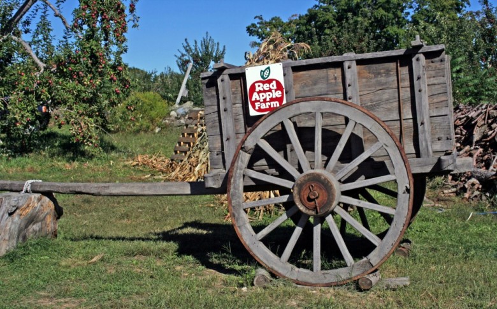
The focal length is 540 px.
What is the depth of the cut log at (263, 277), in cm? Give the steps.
Opposite edges: (253, 279), (273, 279)
Real size: about 17.3 cm
Size in pixels = 273 - 253 = 20 px
Depth = focal length * real size / size in pixels = 540 * 17.3 / 20 = 467.1 cm
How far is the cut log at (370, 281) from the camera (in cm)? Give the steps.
Opposite edges: (357, 285), (381, 276)
Real size: about 21.3 cm
Size in pixels = sqrt((381 - 357)^2 + (285 - 276)^2) = 26 px
Depth = focal length * real size / size in pixels = 540 * 21.3 / 26 = 442.4 cm
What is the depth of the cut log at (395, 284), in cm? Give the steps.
Opposite edges: (376, 285), (410, 282)
Real size: about 29.5 cm
Size in pixels = sqrt((410 - 376)^2 + (285 - 282)^2) = 34 px
Depth = focal length * real size / size in pixels = 540 * 29.5 / 34 = 468.5 cm
